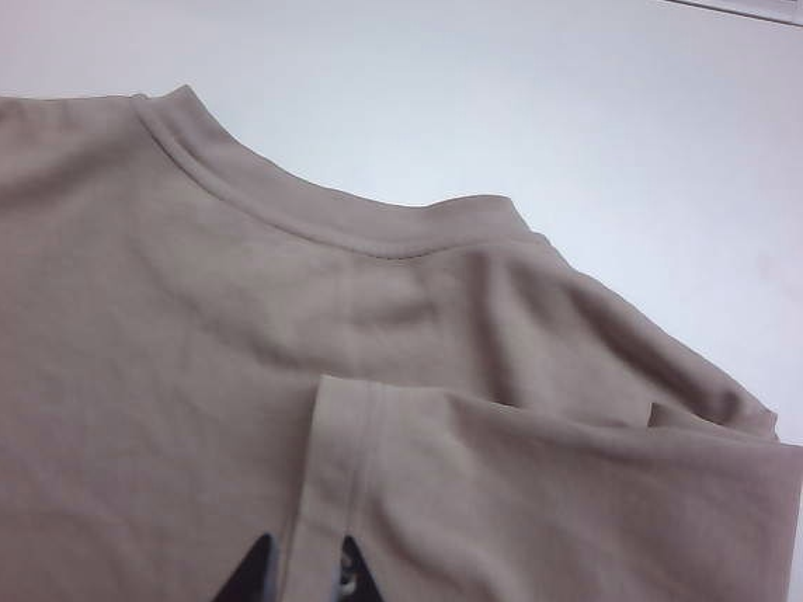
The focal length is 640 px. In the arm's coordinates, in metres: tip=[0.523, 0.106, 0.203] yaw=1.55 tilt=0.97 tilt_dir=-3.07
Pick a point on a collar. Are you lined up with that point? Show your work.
Collar: at (327, 215)
Spot straight below the gripper: (397, 556)
Gap right in the image ≈ -0.030 m
Gap up in the image ≈ 0.141 m
Image right, in the arm's axes = (cos(yaw), sin(yaw)) = (cos(1.55), sin(1.55)) = (0.021, 1.000)
Image up, in the arm's axes = (-sin(yaw), cos(yaw)) = (-1.000, 0.021)
Move = gap right × image right + gap up × image up = -0.030 × (0.021, 1.000) + 0.141 × (-1.000, 0.021) = (-0.142, -0.027) m
New position = tip + move = (0.523, 0.106) + (-0.142, -0.027) = (0.381, 0.079) m
Length of the move = √((-0.142)² + (-0.027)²) = 0.145 m
Lined up (within 0.02 m)? 0.145 ≥ 0.02, so no
